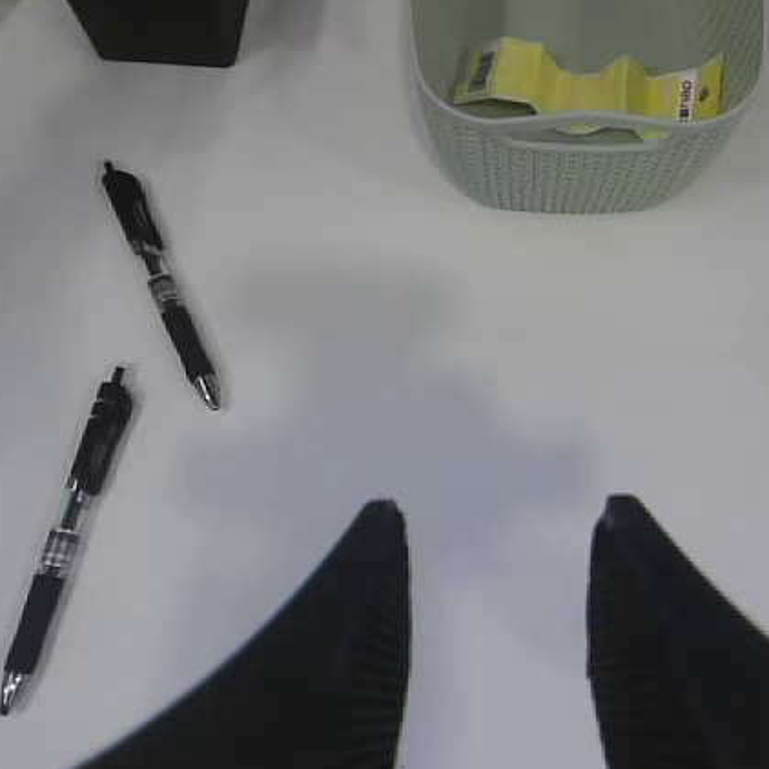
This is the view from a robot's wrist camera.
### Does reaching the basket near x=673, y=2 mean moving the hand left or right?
right

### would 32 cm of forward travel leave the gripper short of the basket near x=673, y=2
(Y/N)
Y

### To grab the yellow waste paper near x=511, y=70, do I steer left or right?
right

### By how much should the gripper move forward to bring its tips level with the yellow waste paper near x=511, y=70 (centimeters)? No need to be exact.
37

